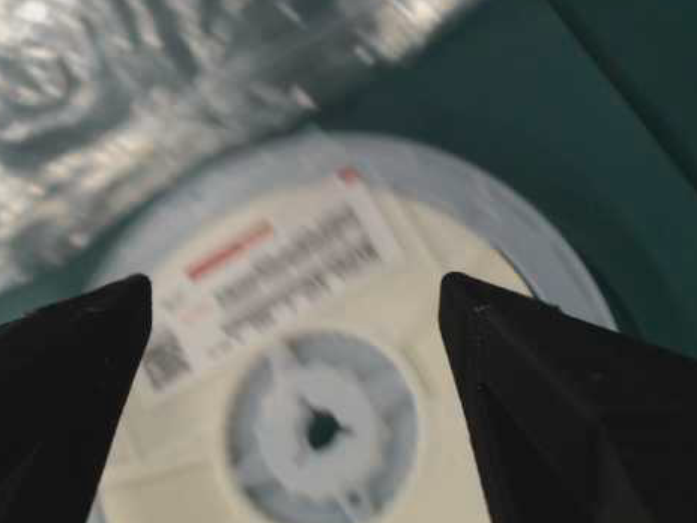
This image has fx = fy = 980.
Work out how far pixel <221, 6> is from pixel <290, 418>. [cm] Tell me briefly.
Somewhere around 13.6 centimeters.
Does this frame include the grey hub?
yes
